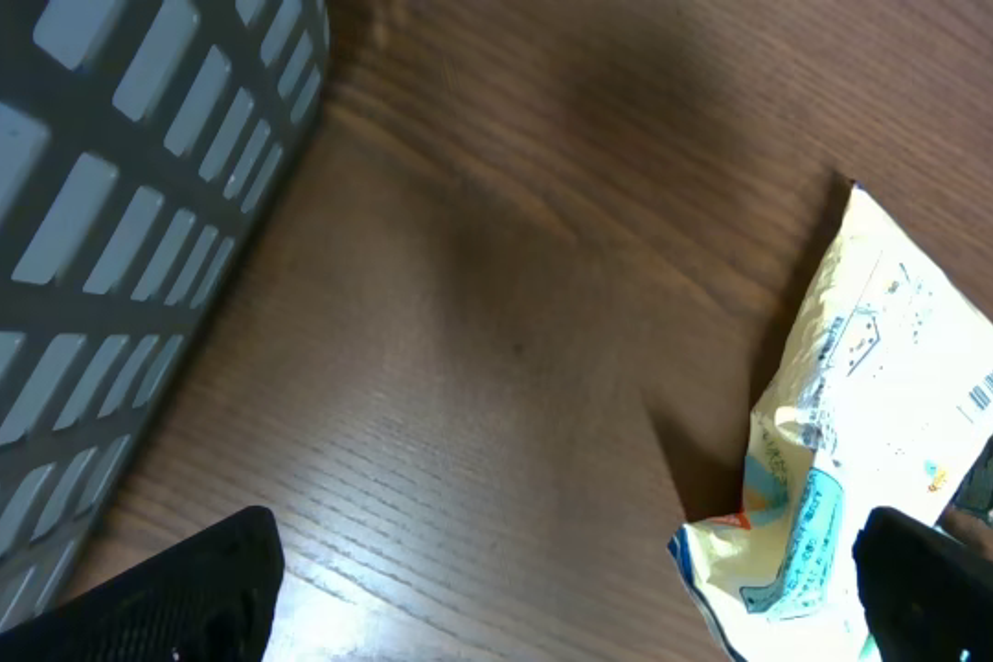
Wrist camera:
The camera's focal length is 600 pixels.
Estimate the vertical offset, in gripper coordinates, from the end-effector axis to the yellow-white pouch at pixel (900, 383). Move the gripper 0.057 m down.
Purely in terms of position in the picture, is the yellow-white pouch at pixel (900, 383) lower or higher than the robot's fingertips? The yellow-white pouch at pixel (900, 383) is higher in the picture.
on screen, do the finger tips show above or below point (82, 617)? The finger tips appear above point (82, 617) in the image.
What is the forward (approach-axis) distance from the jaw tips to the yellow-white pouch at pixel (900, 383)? Something like 0.144 m.
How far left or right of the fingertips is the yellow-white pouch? Maybe 0.142 m right.
